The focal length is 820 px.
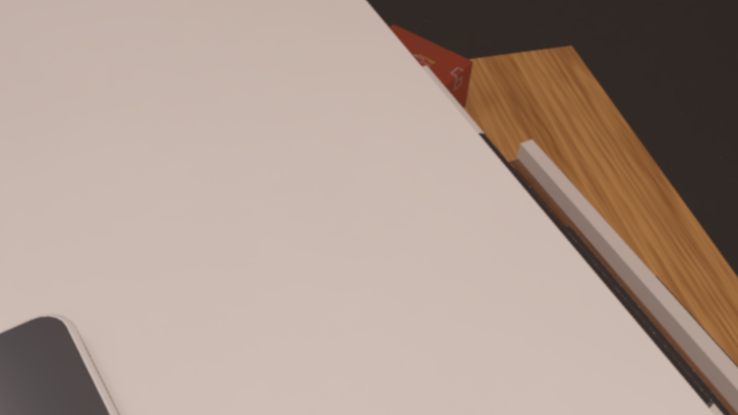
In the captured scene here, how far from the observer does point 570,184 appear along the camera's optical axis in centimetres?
65.4

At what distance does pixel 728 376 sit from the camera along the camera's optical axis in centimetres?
53.8

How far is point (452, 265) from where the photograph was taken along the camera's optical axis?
283 millimetres

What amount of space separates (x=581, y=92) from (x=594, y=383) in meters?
0.701

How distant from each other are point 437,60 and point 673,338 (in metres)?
0.381

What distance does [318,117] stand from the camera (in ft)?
1.091

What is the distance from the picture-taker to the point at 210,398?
24.4 centimetres

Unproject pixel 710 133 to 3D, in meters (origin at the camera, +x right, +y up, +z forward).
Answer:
(0.779, 0.168, 1.875)

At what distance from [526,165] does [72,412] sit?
1.692 ft

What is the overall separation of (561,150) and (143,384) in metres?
0.663

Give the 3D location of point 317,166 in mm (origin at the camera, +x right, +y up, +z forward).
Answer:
(-20, 16, 313)

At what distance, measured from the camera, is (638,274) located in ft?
1.949

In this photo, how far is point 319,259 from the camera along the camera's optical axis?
282mm

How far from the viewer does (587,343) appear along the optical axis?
0.264m

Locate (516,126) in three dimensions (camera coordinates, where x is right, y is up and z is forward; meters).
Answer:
(0.156, 0.085, 0.865)

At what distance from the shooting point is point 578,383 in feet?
0.831
